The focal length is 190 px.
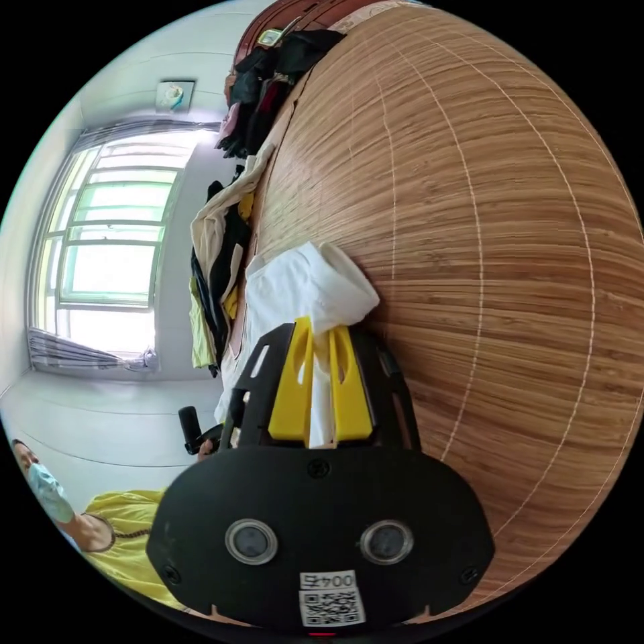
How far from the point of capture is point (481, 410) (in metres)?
0.077

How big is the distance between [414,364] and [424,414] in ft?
0.116

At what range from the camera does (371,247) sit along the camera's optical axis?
0.494 ft

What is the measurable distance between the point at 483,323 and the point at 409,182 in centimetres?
12.0

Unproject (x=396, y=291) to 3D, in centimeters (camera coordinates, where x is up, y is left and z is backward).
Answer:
(2.6, -5.4, -13.2)

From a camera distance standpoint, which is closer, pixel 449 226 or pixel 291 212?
pixel 449 226

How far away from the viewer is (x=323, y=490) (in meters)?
0.039

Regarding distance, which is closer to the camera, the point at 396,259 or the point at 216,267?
the point at 396,259

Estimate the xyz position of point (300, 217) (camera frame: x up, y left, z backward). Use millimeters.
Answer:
(169, 36, -259)

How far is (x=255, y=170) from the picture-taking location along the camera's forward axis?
0.499m

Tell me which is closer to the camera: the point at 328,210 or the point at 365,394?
the point at 365,394

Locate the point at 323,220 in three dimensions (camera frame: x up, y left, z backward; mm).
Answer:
(131, 1, -210)

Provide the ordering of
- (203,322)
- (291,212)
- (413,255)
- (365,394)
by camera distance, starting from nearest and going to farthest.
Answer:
(365,394) < (413,255) < (291,212) < (203,322)

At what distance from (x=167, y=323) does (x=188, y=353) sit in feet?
1.241

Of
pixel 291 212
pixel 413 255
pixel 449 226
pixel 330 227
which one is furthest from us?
pixel 291 212

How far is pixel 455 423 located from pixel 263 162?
79.7cm

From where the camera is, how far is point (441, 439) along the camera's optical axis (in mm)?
94

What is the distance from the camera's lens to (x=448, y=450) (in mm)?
87

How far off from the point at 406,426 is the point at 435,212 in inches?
5.19

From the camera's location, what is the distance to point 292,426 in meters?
0.061

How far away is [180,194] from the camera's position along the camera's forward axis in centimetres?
132.2

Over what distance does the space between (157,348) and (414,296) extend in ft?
7.396

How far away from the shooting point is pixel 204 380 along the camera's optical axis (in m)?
1.789
